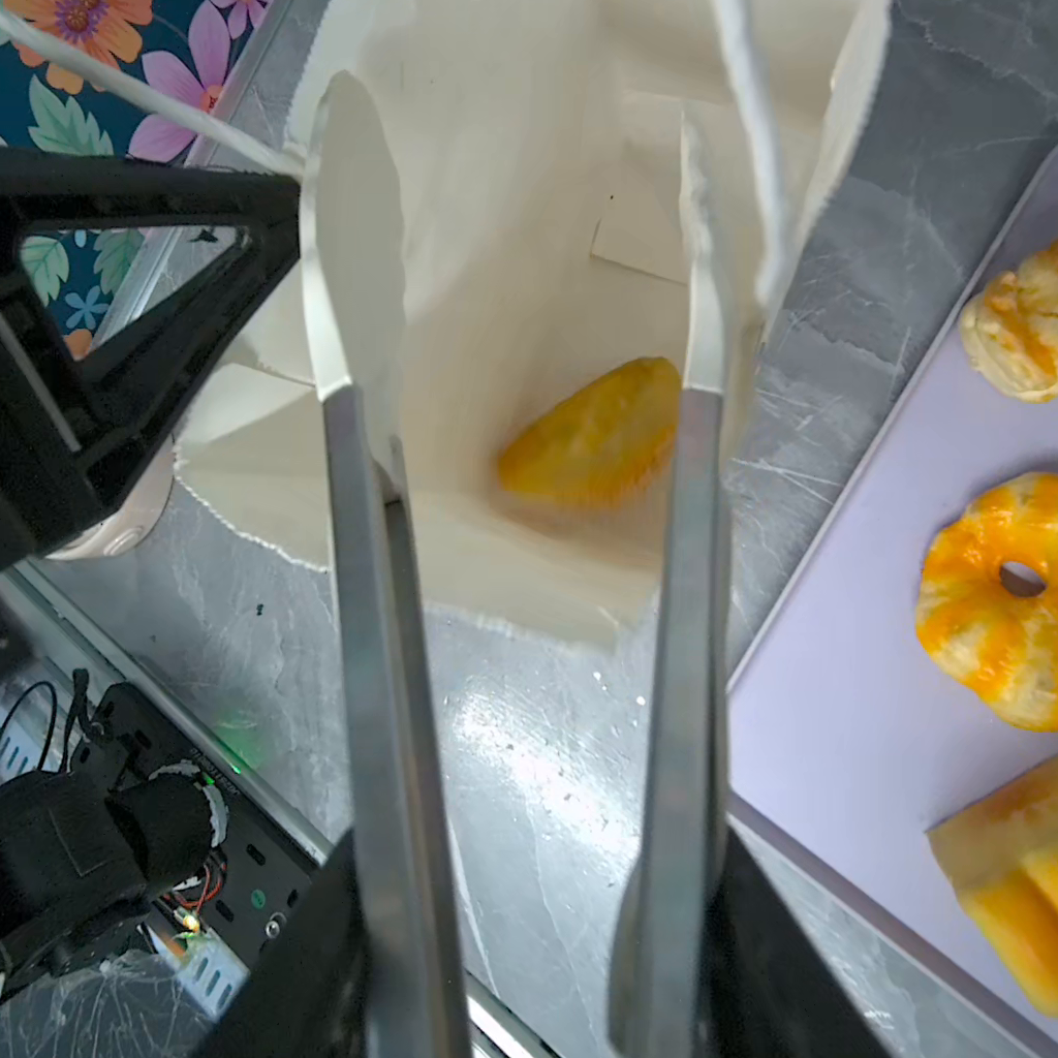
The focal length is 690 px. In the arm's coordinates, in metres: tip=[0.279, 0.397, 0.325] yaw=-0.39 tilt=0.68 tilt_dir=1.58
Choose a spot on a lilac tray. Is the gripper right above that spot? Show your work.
Lilac tray: pixel (872, 754)
Going straight down, the gripper lands at: (527, 857)
Gap right in the image ≈ 0.086 m
Gap up in the image ≈ -0.049 m, after correcting for the viewing angle (in raw pixels, the point is above the landing spot)
Image right, in the arm's axes = (cos(yaw), sin(yaw)) = (cos(-0.39), sin(-0.39)) = (0.925, -0.380)
Image up, in the arm's axes = (-sin(yaw), cos(yaw)) = (0.380, 0.925)
Move = gap right × image right + gap up × image up = 0.086 × (0.925, -0.380) + (-0.049) × (0.380, 0.925) = (0.061, -0.078) m
New position = tip + move = (0.279, 0.397) + (0.061, -0.078) = (0.340, 0.319) m
Distance to move = √(0.061² + (-0.078)²) = 0.099 m
Lined up (within 0.02 m)? 0.099 ≥ 0.02, so no
